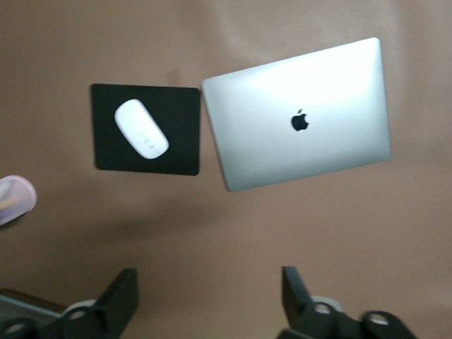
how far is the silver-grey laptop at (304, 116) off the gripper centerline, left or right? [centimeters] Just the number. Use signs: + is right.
+14.4
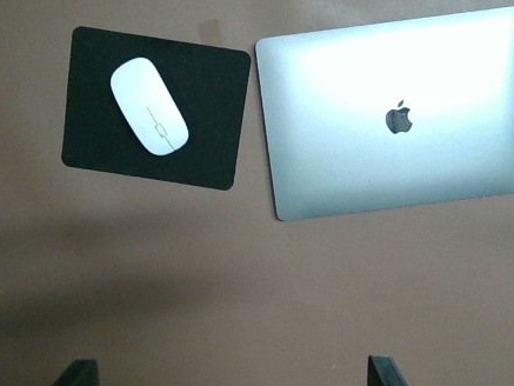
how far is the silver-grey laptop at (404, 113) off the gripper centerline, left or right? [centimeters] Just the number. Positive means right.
+17.0
